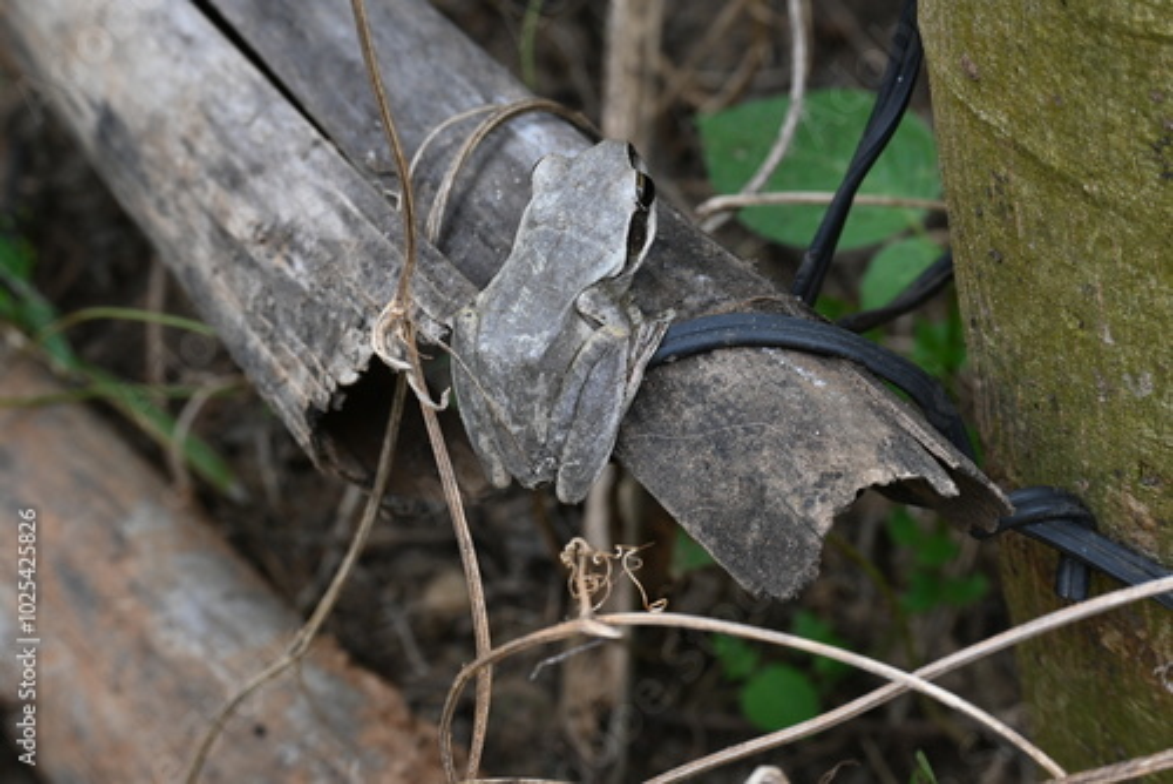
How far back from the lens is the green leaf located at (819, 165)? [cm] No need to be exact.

41

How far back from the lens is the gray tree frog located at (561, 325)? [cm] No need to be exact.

31

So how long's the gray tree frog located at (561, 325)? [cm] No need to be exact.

6

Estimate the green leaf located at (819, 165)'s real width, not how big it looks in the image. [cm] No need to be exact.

3

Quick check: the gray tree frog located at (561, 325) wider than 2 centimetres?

Yes

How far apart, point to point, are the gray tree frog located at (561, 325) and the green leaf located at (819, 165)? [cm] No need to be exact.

12

